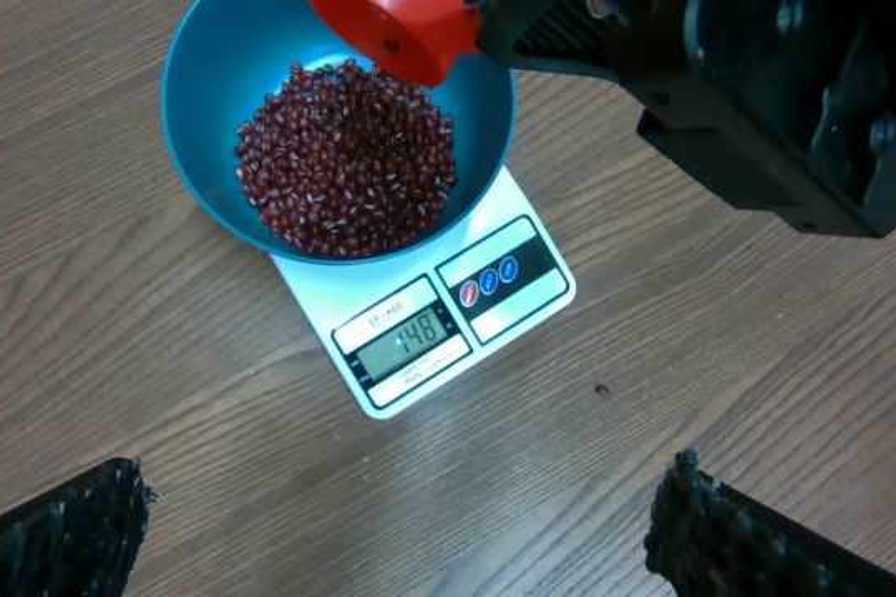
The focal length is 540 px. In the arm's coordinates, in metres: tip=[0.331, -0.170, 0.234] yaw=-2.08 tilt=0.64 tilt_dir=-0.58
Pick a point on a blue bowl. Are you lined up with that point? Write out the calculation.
Blue bowl: at (243, 38)
Going straight down, the gripper lands at: (385, 426)
Error right in the image ~ -0.081 m
Error up in the image ~ 0.205 m
Image right, in the arm's axes = (cos(yaw), sin(yaw)) = (cos(-2.08), sin(-2.08)) = (-0.487, -0.873)
Image up, in the arm's axes = (-sin(yaw), cos(yaw)) = (0.873, -0.487)
Move = error right * image right + error up * image up = -0.081 * (-0.487, -0.873) + 0.205 * (0.873, -0.487) = (0.218, -0.029) m
Target = tip + move = (0.331, -0.170) + (0.218, -0.029) = (0.549, -0.199) m
Length of the move = sqrt(0.218**2 + (-0.029)**2) = 0.220 m
Lined up (within 0.02 m)? 0.220 >= 0.02, so no
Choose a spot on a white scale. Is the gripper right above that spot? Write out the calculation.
White scale: at (415, 314)
Going straight down, the gripper lands at: (385, 426)
Error right in the image ~ 0.016 m
Error up in the image ~ 0.065 m
Image right, in the arm's axes = (cos(yaw), sin(yaw)) = (cos(-2.08), sin(-2.08)) = (-0.487, -0.873)
Image up, in the arm's axes = (-sin(yaw), cos(yaw)) = (0.873, -0.487)
Move = error right * image right + error up * image up = 0.016 * (-0.487, -0.873) + 0.065 * (0.873, -0.487) = (0.049, -0.046) m
Target = tip + move = (0.331, -0.170) + (0.049, -0.046) = (0.380, -0.216) m
Length of the move = sqrt(0.049**2 + (-0.046)**2) = 0.067 m
Lined up (within 0.02 m)? 0.067 >= 0.02, so no
